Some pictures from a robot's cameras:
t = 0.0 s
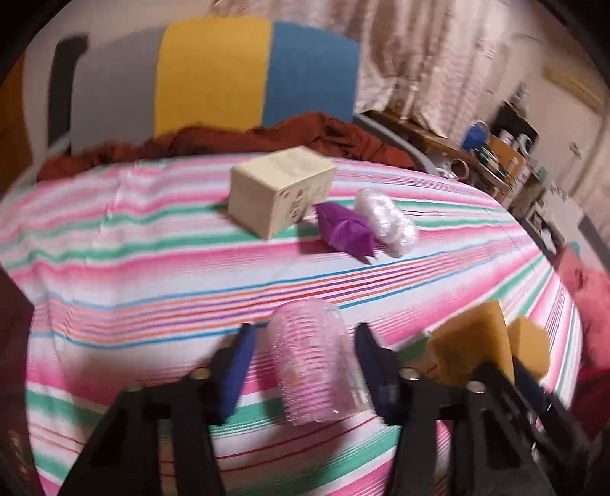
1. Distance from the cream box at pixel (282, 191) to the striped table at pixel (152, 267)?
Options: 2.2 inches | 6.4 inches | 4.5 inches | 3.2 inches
4.5 inches
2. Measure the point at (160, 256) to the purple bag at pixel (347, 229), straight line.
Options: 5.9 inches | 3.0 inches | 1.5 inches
5.9 inches
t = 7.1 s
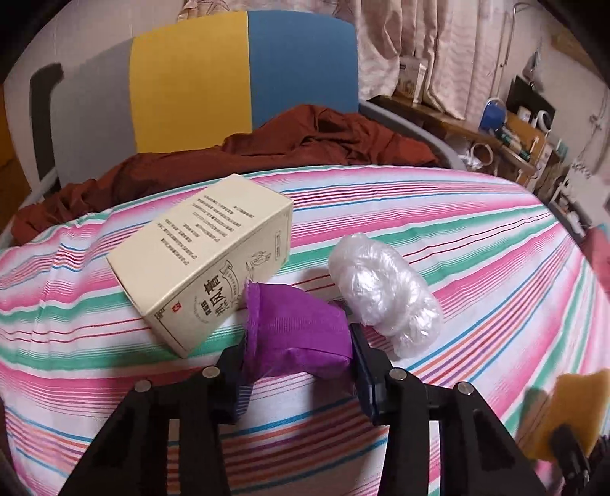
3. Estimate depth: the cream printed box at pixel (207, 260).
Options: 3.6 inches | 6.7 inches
3.6 inches
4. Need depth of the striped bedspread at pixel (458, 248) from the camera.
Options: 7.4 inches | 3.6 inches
7.4 inches
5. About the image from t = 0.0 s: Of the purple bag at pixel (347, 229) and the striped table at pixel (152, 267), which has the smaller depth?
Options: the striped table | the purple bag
the striped table
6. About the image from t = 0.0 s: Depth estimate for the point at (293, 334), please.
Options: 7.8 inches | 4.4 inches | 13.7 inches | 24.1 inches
4.4 inches
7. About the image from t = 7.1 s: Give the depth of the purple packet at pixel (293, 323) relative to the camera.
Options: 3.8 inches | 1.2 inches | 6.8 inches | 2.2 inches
3.8 inches
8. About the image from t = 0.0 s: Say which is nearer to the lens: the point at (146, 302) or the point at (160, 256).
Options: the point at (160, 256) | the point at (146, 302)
the point at (146, 302)
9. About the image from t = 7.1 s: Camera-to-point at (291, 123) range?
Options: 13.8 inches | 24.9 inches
13.8 inches
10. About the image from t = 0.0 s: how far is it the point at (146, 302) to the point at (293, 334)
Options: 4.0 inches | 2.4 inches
4.0 inches
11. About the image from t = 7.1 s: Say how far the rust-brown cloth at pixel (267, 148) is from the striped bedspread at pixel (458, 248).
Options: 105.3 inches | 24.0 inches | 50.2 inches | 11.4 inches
11.4 inches
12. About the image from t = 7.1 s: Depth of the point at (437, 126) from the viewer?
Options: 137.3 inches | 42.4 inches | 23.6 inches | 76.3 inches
23.6 inches
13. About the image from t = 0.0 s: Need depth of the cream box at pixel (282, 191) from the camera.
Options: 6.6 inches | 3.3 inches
6.6 inches
